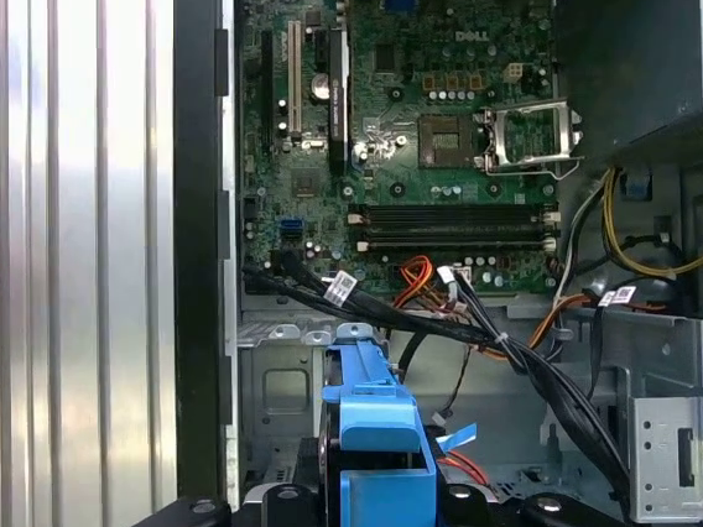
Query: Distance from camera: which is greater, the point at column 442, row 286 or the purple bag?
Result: Purple bag not found.
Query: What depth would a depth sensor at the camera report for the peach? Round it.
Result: Not in frame.
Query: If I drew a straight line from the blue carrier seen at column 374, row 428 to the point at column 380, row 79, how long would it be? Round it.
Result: 13 inches.
